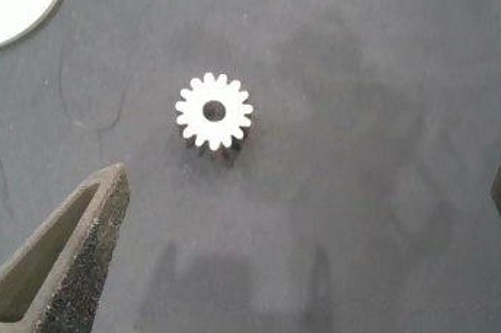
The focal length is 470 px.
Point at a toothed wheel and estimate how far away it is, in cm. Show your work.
Location: (213, 119)
Opposite edges: (210, 153), (217, 77)
Size in the image = √((217 − 210)² + (153 − 77)²) = 76 px
Actual size ≈ 5.0 cm
Depth = focal length × actual size / size in the image = 470 × 5.0 / 76 = 30.9 cm
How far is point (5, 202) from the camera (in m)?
0.314
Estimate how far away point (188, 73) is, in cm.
33.6
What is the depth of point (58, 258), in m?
0.092
